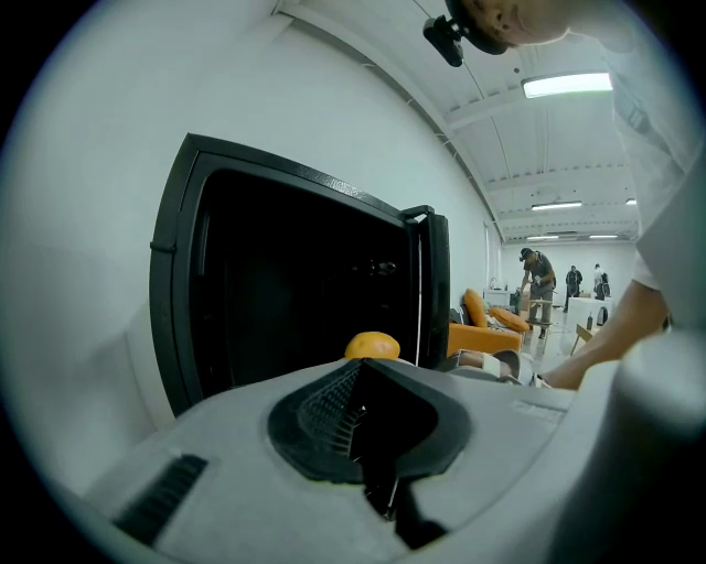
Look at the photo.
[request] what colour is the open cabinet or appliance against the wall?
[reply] it's black.
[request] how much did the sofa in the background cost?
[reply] i can't tell the sofa's price from a photo.
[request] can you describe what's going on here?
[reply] a gripper is in front of an open, dark box-like appliance by a white wall, with a round fruit just past the gripper. a person wearing a head-mounted device leans in from the right, and a few other people are standing farther back in a bright room with ceiling lights.
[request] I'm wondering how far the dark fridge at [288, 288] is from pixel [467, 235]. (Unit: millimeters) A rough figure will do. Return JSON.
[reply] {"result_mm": 2279}
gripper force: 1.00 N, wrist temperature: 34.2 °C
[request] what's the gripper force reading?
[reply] 1.00 N
